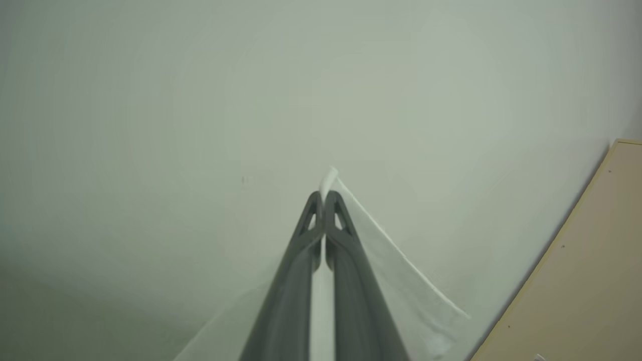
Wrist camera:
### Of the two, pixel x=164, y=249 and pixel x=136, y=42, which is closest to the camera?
pixel x=136, y=42

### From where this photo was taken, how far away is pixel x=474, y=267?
93.6 centimetres

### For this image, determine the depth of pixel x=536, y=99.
87.6 centimetres

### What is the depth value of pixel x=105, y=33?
38.5 centimetres

